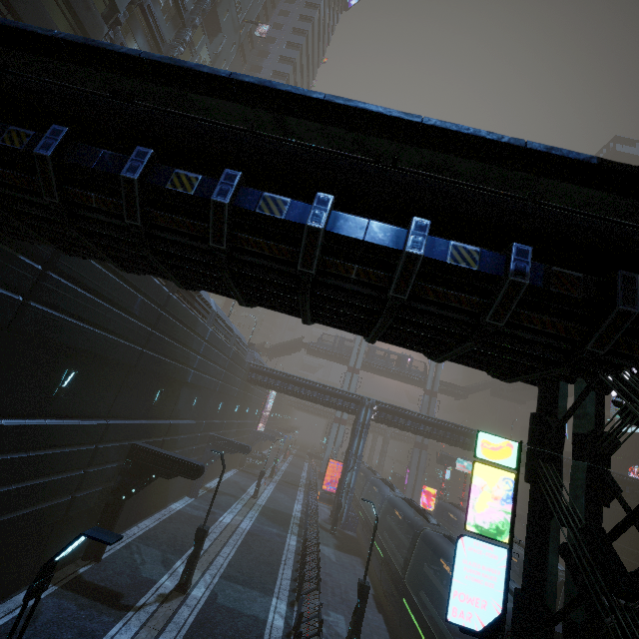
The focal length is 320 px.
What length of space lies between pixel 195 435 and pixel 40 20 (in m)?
24.5

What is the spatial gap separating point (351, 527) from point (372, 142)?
1317 inches

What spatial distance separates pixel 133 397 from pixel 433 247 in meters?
15.2

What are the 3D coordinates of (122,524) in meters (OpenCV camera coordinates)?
(-10.49, 10.92, 17.00)

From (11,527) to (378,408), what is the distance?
27527 millimetres

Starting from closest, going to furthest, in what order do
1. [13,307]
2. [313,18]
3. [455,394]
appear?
[13,307]
[313,18]
[455,394]

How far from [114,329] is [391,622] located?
2172cm

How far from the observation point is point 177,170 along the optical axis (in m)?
4.58

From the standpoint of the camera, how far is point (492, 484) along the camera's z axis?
5898 millimetres

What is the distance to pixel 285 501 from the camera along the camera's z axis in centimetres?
3269

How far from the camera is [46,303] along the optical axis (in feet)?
29.4

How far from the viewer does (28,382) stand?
9.30 metres

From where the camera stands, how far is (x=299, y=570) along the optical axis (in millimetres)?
18891

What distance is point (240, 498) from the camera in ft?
95.6

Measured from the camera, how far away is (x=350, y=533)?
29.0 m

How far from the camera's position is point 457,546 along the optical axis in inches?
220

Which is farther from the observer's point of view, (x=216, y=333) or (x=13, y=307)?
(x=216, y=333)

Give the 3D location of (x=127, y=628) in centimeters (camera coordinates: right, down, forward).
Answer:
(-662, 1065, 1101)

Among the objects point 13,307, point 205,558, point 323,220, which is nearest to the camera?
point 323,220

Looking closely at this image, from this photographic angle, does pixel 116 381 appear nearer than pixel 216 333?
Yes

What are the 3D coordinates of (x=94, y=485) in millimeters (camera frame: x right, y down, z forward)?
(-9414, 6951, 13359)

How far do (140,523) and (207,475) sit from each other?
465 inches

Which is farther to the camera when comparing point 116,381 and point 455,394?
point 455,394
